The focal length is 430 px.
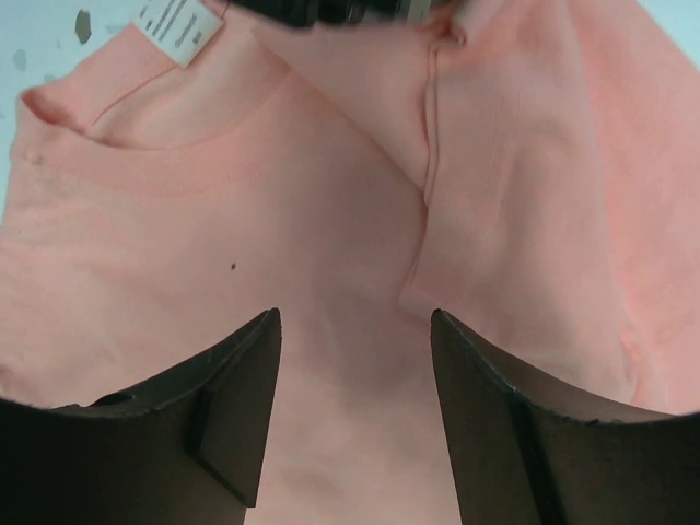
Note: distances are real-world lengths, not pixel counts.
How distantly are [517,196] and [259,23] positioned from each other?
125 mm

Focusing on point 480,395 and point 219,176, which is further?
point 219,176

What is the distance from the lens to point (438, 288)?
178 mm

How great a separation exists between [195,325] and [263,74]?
0.12 meters

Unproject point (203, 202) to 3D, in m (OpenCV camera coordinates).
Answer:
(-0.069, -0.029, 0.191)

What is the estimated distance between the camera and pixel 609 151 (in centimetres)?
16.0

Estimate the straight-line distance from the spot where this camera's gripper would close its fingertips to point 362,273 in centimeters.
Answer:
3.7

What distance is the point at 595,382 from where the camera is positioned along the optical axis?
172 millimetres

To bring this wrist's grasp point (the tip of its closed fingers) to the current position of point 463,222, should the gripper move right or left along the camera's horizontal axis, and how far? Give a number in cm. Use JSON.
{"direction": "right", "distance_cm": 4.3}

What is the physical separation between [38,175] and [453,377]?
0.21 meters

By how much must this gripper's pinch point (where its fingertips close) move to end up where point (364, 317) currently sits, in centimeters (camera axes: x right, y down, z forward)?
(0.4, 0.3, 3.6)

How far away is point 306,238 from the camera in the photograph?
185mm

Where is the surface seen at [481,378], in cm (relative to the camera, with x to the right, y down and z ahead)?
(2.5, 2.3, 8.8)

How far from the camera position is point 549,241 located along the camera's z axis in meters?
0.17

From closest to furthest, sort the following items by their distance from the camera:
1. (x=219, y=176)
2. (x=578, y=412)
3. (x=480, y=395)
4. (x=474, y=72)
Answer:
(x=578, y=412) → (x=480, y=395) → (x=474, y=72) → (x=219, y=176)

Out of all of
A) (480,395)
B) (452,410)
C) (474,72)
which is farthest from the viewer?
(474,72)

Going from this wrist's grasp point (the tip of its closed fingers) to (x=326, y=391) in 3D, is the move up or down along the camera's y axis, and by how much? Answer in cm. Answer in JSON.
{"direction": "down", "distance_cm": 3.7}

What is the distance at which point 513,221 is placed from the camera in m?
0.17

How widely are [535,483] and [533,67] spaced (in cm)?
15.1

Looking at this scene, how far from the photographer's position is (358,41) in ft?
0.55

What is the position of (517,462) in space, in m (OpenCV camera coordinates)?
(0.026, 0.031, 0.069)

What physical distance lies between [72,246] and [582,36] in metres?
0.24

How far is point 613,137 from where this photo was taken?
0.16m

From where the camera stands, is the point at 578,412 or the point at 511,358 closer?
the point at 578,412

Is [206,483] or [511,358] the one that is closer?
[206,483]

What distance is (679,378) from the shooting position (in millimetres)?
166

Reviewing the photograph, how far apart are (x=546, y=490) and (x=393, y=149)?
0.14 meters
